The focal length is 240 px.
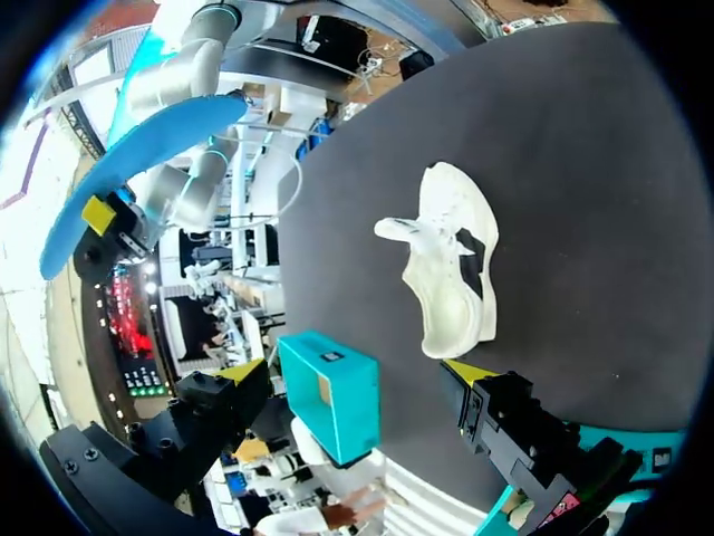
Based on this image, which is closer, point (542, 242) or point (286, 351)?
point (542, 242)

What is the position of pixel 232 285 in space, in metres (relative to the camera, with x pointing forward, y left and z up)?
(4.028, 2.298, -0.214)

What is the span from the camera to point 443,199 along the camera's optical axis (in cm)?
28.9

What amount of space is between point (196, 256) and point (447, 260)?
3463 mm

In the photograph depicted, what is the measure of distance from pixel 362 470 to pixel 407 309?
117.60 inches

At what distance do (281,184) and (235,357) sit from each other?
3.070 metres

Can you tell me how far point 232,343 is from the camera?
3.672 metres

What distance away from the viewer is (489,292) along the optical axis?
0.306 m

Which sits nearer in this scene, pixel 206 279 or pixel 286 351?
pixel 286 351

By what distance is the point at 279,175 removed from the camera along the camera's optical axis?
10.512 ft

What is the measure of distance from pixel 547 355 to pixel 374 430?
1.647ft

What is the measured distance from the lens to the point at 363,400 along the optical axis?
529mm

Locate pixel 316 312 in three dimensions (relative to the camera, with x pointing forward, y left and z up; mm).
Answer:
(801, 132, -132)

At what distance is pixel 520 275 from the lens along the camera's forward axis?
0.276m

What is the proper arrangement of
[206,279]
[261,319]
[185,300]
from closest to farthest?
1. [261,319]
2. [206,279]
3. [185,300]

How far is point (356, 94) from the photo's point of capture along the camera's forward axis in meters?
1.635

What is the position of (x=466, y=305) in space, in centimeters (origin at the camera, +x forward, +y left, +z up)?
(27.3, -14.2, -4.0)

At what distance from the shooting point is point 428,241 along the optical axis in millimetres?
250

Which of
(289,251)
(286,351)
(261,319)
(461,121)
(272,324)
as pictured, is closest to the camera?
(461,121)

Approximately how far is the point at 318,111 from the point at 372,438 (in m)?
2.261

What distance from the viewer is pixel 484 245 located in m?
0.291

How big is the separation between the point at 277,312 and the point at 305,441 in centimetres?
155.4

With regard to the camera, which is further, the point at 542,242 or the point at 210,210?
the point at 210,210
